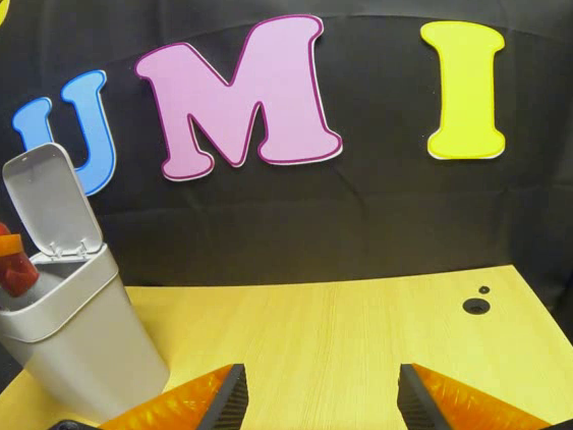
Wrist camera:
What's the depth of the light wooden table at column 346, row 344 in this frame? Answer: 52.8 cm.
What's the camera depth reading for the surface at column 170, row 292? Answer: 80.0 cm.
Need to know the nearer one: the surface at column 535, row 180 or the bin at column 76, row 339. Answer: The bin at column 76, row 339.
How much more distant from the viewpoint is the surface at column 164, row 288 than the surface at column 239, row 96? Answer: 25.0 cm.
